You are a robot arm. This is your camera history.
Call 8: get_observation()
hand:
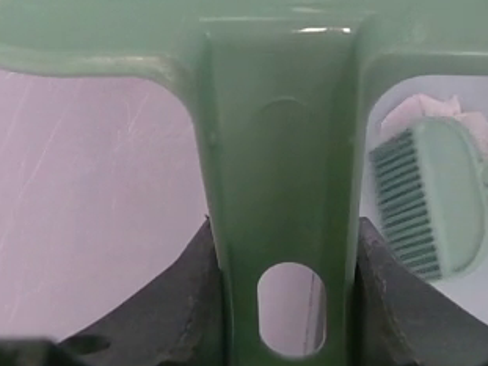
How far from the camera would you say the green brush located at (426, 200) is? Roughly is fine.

Roughly 444 millimeters

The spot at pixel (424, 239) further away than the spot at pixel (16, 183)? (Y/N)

Y

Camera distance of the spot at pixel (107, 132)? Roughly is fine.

Roughly 426 millimeters

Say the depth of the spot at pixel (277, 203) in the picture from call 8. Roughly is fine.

Roughly 101 millimeters

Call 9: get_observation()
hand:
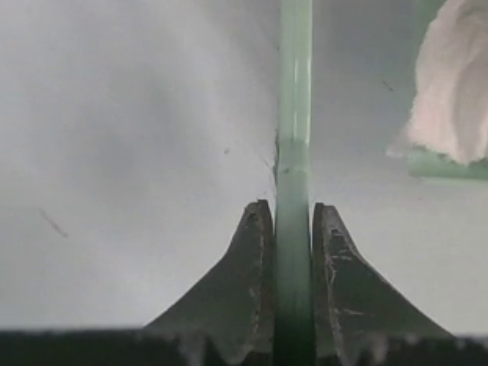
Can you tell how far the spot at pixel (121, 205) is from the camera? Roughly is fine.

Roughly 416 millimeters

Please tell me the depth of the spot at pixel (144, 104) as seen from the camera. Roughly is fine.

Roughly 412 millimeters

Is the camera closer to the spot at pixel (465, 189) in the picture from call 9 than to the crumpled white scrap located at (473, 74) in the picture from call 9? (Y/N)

N

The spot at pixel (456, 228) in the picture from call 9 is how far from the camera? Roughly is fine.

Roughly 413 millimeters

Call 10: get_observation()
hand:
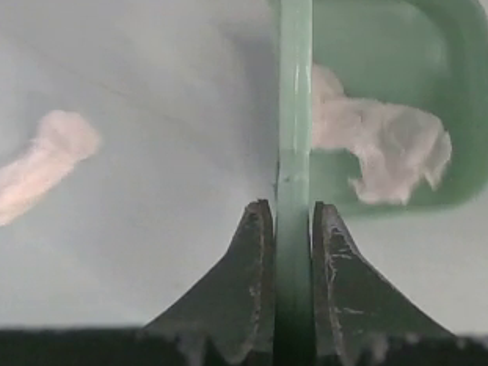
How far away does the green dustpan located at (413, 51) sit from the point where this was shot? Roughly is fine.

Roughly 377 millimeters

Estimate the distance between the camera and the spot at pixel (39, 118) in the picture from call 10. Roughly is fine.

Roughly 439 millimeters

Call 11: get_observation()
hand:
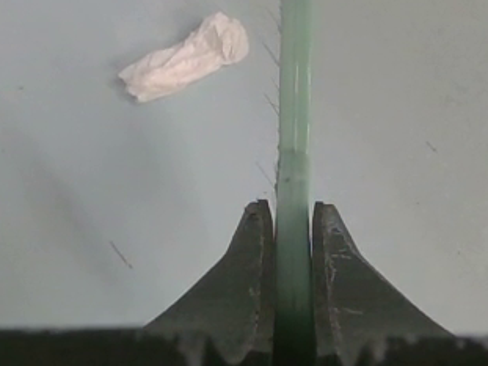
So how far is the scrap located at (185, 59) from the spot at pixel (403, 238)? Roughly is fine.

Roughly 209 millimeters

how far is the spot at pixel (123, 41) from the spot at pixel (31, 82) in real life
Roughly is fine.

Roughly 74 millimeters

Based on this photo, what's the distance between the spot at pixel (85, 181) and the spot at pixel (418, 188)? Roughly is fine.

Roughly 243 millimeters

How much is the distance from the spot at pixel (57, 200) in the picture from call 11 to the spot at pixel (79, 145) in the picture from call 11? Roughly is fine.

Roughly 43 millimeters

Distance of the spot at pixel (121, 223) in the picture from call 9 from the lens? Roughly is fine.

Roughly 417 millimeters

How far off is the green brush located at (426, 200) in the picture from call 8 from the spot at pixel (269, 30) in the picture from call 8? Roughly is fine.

Roughly 381 millimeters

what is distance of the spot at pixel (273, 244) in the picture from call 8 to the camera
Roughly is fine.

Roughly 106 millimeters

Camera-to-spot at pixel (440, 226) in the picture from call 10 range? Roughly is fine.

Roughly 413 millimeters

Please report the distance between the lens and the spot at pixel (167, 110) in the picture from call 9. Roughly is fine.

Roughly 412 millimeters

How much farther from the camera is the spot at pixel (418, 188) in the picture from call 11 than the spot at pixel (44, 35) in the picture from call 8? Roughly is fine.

355 millimeters

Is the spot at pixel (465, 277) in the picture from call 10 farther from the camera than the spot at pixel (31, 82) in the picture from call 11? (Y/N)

N

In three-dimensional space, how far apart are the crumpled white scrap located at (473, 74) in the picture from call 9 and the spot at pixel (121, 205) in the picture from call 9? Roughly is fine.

Roughly 239 millimeters

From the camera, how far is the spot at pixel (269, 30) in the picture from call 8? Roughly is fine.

Roughly 88 millimeters

